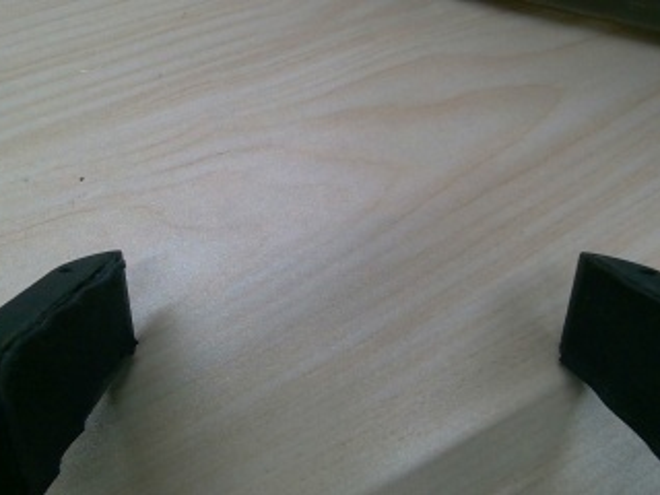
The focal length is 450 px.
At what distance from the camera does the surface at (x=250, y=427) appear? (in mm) 88 mm
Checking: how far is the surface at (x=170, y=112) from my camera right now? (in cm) 12.2 cm
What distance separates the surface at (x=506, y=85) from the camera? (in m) 0.132 m
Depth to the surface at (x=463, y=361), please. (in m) 0.096 m
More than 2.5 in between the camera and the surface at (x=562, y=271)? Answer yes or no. yes
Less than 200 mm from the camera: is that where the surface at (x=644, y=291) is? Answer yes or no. yes
